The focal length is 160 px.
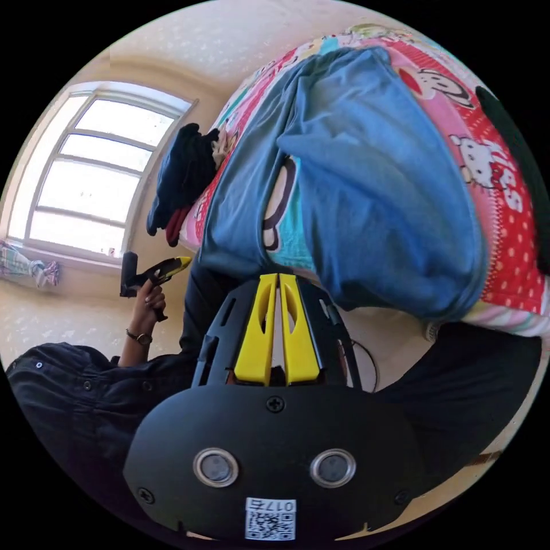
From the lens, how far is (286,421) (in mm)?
40

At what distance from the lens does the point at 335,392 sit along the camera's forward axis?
1.84 inches

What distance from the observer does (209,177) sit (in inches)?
17.56

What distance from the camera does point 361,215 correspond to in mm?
126

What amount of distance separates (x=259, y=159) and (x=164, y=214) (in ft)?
1.65

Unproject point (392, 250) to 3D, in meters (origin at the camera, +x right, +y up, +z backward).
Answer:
(0.103, 0.025, -0.114)

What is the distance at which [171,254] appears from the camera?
50.67 inches

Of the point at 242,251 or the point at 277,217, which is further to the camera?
the point at 242,251

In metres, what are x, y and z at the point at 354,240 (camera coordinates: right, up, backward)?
(0.076, 0.037, -0.135)

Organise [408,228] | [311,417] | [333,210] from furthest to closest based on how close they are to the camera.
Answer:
[333,210]
[408,228]
[311,417]

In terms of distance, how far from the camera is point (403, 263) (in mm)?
110

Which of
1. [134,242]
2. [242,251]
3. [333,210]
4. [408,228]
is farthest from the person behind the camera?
[134,242]

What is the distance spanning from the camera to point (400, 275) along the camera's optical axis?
114 mm

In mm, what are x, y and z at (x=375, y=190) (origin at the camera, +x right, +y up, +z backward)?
(84, 73, -103)

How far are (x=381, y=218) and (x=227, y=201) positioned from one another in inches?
11.68

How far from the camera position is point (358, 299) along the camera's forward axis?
17.4cm

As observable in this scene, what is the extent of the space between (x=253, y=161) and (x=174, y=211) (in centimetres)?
44.2

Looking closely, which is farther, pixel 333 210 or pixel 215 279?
pixel 215 279

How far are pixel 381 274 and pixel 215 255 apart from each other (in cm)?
34.6

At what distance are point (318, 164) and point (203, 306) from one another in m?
0.36

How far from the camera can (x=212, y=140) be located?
17.23 inches

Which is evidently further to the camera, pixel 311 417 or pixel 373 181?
pixel 373 181

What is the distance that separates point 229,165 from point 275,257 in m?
0.27
